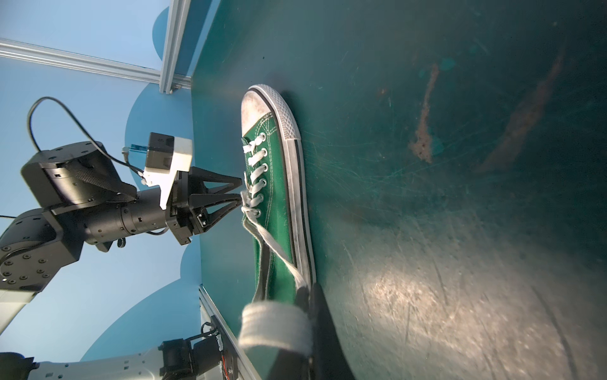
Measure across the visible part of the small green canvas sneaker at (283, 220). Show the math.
True size ≈ 7.3 cm
Opposite edges: (243, 220), (308, 221)
Size in the image = √((308 - 243)² + (221 - 220)²) = 65 px
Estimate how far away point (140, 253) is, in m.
0.699
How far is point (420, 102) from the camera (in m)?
0.143
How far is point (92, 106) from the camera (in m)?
0.678
